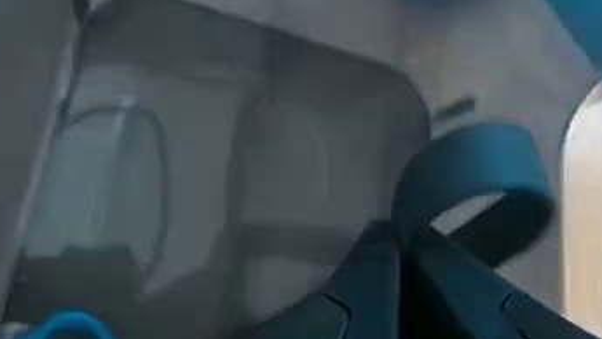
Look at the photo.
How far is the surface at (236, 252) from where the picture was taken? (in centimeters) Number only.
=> 17.6
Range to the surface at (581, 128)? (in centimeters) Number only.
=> 24.4
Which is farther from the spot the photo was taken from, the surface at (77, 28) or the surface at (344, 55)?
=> surface at (344, 55)
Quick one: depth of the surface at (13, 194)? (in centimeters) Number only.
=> 15.6
